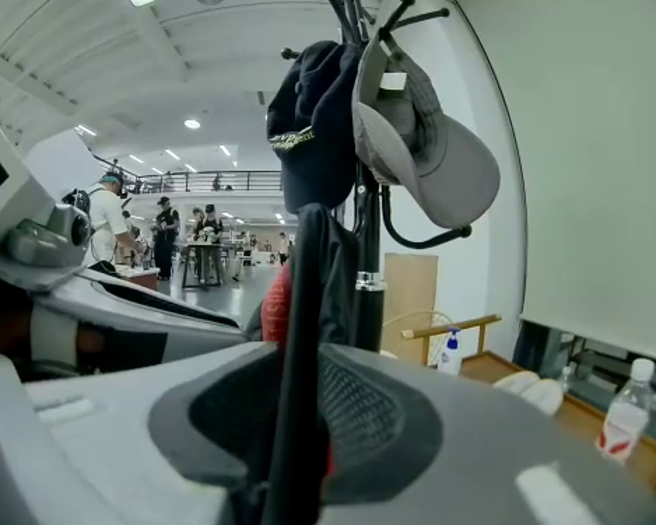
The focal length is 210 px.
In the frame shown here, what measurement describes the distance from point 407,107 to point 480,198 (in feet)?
0.465

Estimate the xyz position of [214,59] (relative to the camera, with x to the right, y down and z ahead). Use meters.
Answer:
(-1.053, -1.985, 1.324)

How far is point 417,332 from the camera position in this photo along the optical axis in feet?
2.034

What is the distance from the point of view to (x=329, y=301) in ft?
0.532

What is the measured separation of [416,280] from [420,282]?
4.6 centimetres

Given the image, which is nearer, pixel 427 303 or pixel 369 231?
pixel 369 231

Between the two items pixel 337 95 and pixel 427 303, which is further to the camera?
pixel 427 303

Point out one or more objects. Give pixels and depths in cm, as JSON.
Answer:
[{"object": "pole", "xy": [368, 234], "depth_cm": 27.7}]

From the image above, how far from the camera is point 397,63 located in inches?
8.84

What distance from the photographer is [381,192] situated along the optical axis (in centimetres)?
27.8

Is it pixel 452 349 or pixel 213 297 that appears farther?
pixel 213 297

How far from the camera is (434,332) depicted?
0.624m

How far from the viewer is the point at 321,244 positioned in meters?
0.166

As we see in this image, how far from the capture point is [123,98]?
1.287m

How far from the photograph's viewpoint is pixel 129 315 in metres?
0.059

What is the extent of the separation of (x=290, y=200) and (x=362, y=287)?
159mm

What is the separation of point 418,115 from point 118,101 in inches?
124.70

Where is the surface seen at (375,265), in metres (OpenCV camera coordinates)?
(0.064, 0.004, 0.287)
